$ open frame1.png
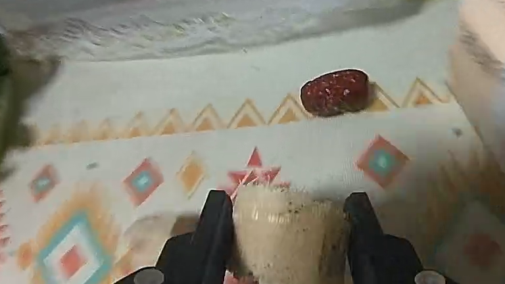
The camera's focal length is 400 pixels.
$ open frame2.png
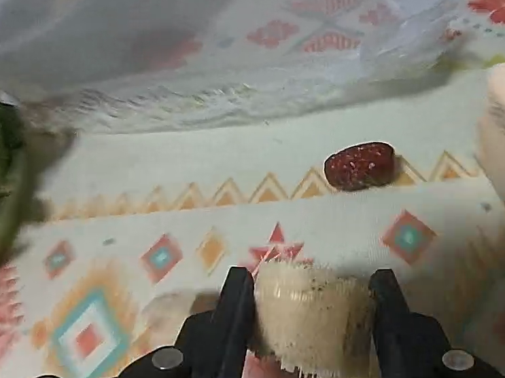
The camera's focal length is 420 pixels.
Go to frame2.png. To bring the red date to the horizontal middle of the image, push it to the left.
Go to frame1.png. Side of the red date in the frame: right.
